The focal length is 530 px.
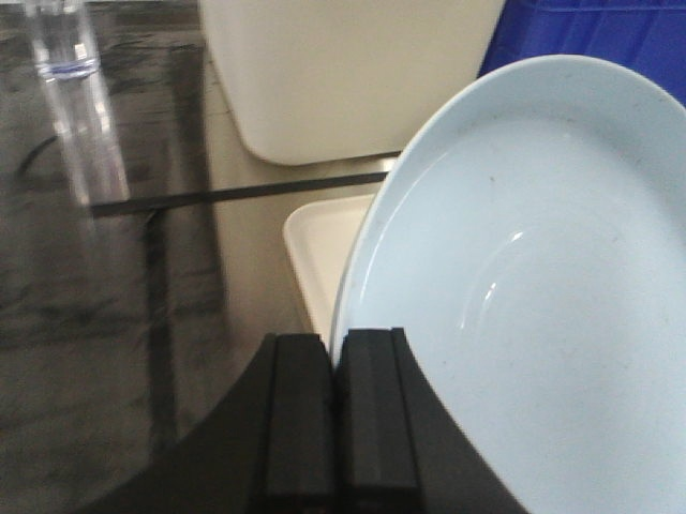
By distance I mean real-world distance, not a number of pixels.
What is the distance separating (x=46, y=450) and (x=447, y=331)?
0.256 m

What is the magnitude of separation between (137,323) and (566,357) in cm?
28.4

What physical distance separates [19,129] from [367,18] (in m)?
0.351

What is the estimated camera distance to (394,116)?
0.489 m

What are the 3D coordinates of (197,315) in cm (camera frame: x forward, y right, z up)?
(37.0, -9.5, -5.7)

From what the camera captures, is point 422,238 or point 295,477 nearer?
point 295,477

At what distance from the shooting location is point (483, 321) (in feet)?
0.515

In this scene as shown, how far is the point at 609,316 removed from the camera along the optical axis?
0.175m

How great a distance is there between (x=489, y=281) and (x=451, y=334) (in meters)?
0.021

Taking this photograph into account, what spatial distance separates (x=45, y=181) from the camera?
461 millimetres

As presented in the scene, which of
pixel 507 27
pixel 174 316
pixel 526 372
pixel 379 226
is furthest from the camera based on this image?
pixel 507 27

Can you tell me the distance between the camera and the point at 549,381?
162mm

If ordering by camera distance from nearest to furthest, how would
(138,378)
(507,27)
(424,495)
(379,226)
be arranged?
(424,495) → (379,226) → (138,378) → (507,27)

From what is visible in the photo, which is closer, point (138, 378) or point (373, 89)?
point (138, 378)

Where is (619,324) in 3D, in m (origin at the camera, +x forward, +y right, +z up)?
(0.176, 0.094, -0.030)

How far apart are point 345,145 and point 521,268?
0.348 m

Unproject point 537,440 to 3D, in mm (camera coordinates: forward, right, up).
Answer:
(157, 60, -61)

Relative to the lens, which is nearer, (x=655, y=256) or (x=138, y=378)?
(x=655, y=256)

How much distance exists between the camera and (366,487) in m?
0.073

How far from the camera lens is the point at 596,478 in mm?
160

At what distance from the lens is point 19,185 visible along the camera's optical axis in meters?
0.453

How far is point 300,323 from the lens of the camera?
14.63 inches

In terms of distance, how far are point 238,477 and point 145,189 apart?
16.94 inches
